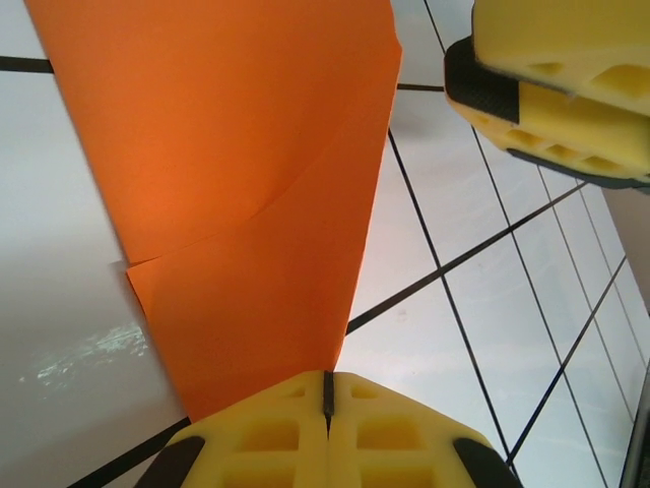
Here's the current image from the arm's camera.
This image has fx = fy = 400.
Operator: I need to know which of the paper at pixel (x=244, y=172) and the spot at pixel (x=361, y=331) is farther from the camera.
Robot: The spot at pixel (x=361, y=331)
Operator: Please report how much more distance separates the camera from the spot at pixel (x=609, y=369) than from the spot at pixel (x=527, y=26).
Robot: 10.3 in
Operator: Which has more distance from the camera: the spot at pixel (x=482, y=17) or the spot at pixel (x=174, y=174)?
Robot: The spot at pixel (x=174, y=174)
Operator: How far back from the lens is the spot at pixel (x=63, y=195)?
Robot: 3.9 in
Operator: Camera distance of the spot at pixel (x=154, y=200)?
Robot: 4.5 in
